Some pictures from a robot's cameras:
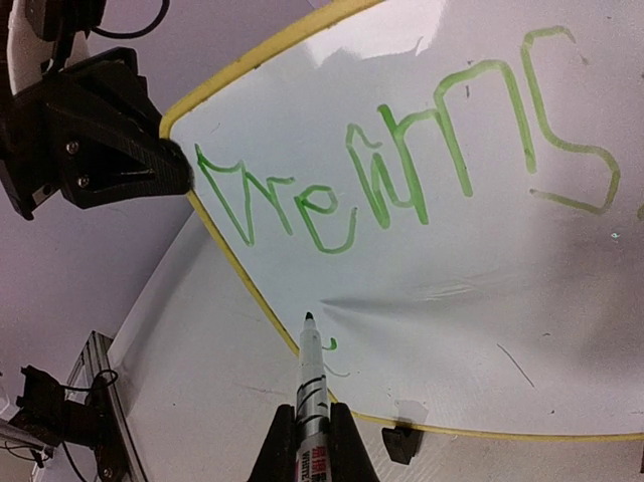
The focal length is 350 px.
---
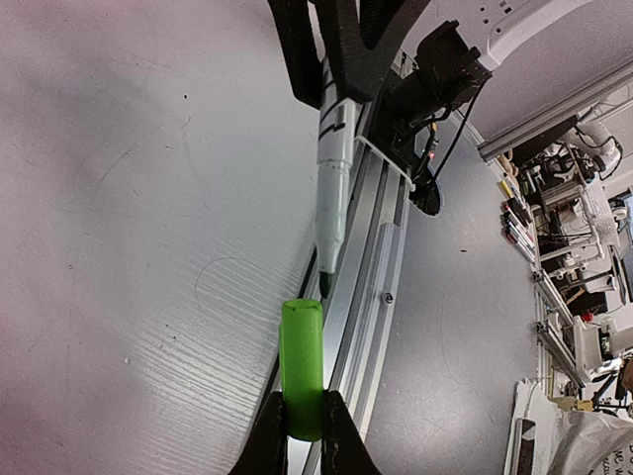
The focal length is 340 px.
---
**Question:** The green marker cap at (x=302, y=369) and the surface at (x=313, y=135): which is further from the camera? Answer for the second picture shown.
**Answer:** The surface at (x=313, y=135).

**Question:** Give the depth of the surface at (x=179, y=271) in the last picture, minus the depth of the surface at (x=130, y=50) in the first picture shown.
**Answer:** 47 mm.

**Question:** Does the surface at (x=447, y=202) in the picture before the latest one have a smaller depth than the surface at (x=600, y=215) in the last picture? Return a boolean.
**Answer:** True

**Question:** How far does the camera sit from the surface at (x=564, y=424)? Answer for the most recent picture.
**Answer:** 461 mm.

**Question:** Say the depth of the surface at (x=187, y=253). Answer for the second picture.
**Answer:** 220 mm.

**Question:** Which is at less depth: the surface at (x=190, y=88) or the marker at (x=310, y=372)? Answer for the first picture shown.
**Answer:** The marker at (x=310, y=372).

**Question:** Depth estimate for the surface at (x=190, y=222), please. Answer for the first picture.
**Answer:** 558 mm.

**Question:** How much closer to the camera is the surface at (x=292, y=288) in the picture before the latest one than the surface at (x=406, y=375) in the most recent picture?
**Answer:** 126 mm.

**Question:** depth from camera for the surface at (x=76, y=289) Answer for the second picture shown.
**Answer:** 167 mm.

